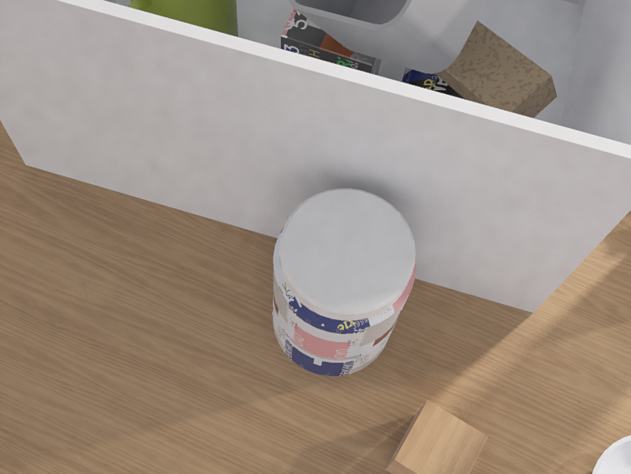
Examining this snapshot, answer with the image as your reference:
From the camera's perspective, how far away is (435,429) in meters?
0.510

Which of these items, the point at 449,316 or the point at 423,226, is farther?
the point at 449,316

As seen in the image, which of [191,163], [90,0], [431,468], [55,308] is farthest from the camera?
[55,308]

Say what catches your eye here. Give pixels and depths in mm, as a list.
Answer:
- jar (341, 280): 451 mm
- cube (437, 445): 506 mm
- box (498, 75): 542 mm

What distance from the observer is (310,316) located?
461 millimetres

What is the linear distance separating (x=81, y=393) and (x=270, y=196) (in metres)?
0.187

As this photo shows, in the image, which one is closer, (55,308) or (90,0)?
(90,0)

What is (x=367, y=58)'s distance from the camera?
58.4cm

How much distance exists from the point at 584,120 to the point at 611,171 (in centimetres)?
17.8

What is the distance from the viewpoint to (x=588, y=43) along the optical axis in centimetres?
64.0

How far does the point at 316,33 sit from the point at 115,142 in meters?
0.168

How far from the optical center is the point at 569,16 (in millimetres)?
701

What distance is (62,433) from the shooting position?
539mm

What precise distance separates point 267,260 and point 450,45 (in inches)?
8.07

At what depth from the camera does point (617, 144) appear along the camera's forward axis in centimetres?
39.5

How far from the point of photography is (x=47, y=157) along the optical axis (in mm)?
594

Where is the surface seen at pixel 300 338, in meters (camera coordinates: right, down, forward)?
(-0.009, 0.063, 0.503)

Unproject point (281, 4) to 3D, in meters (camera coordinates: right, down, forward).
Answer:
(-0.029, -0.199, 0.690)
